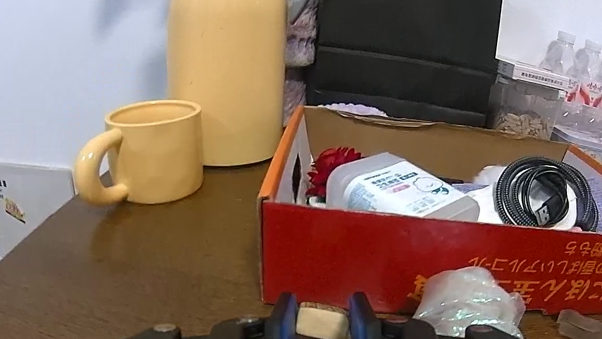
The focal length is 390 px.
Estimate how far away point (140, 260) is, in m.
0.256
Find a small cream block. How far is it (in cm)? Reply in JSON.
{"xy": [326, 322], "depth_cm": 13.1}
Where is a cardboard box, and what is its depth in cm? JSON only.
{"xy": [320, 253], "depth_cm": 20.7}
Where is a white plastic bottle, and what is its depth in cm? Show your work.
Position in the image: (381, 183)
Opposite edges: (329, 177), (456, 190)
Size in the image = sqrt((456 - 329)^2 + (190 - 177)^2) = 128 px
Actual size: about 8.2 cm
Depth = focal length * actual size / size in the image = 390 * 8.2 / 128 = 25.0 cm
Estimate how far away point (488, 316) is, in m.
0.161
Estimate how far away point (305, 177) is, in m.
0.356
